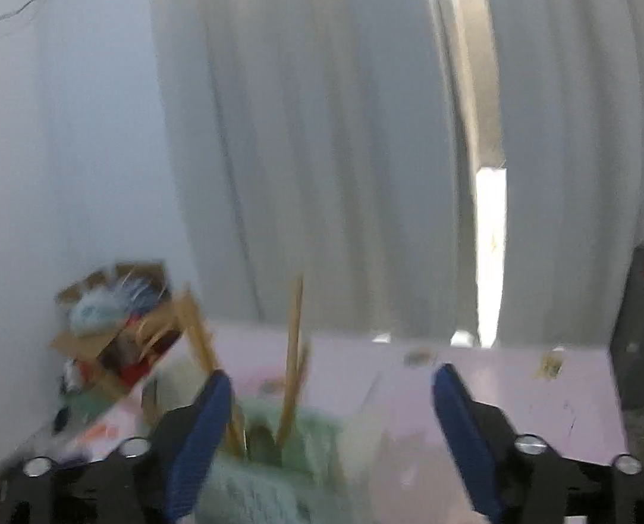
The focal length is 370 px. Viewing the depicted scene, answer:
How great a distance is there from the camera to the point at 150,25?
3.091 ft

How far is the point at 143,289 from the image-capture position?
1207 mm

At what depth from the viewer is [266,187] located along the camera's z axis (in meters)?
1.25

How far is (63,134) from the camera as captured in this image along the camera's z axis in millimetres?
1180

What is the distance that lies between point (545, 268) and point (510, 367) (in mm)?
700

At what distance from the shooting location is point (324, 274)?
4.204 ft

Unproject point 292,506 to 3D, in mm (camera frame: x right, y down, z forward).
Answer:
(-19, 154, 194)

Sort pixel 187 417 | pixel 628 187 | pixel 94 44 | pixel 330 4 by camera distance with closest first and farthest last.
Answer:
1. pixel 187 417
2. pixel 628 187
3. pixel 330 4
4. pixel 94 44

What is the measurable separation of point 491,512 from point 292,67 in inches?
48.07

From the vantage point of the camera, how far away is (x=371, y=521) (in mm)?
256

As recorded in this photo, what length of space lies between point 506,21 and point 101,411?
1754 mm

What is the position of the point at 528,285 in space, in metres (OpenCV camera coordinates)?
(0.646, 0.066, 1.013)

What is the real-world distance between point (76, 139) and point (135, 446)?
1629mm

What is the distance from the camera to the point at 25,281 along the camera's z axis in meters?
1.08

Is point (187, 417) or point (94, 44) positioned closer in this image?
point (187, 417)

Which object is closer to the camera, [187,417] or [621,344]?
[187,417]

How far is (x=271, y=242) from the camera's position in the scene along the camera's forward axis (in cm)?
132.3

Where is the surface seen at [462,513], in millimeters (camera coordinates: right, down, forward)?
(127, 225, 255)

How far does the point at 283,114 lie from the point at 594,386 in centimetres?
111.5

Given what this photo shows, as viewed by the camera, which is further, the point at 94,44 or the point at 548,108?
the point at 94,44

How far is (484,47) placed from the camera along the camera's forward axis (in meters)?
0.86

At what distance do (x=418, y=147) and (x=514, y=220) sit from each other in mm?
356

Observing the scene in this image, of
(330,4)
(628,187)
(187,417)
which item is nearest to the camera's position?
(187,417)
